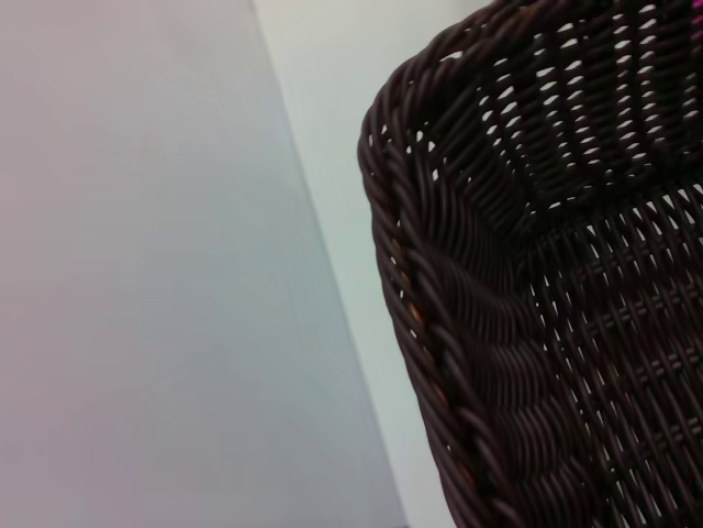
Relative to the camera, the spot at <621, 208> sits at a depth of 0.376 meters.
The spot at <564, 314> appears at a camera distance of 0.370 meters.
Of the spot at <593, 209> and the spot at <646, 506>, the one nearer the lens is the spot at <646, 506>.
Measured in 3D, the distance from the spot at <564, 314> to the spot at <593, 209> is 0.062 meters.
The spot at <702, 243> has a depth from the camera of 0.361 meters.
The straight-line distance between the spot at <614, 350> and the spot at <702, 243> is 0.074 meters.
